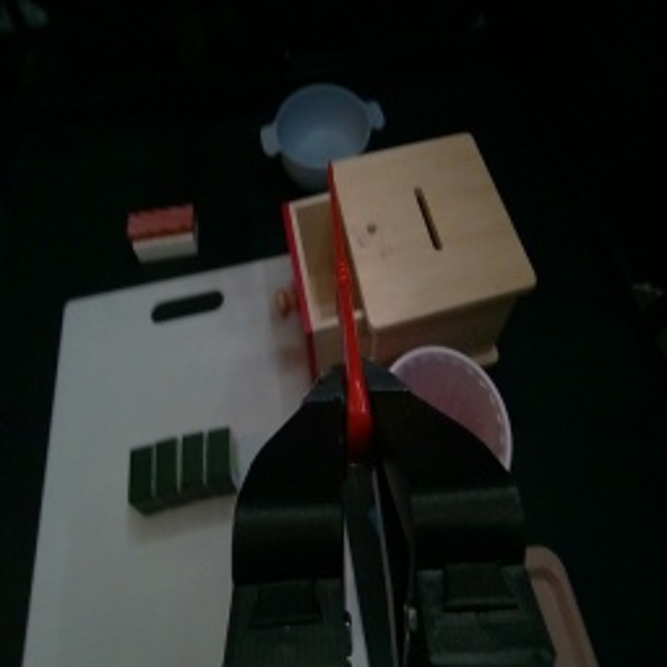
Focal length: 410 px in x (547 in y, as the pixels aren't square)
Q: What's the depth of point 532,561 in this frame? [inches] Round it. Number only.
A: 14
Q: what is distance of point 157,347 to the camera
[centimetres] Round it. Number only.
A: 42
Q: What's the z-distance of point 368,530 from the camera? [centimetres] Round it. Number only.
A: 36
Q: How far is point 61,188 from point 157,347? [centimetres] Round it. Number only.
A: 23
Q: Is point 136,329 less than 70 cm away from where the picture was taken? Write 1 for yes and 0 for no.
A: 1
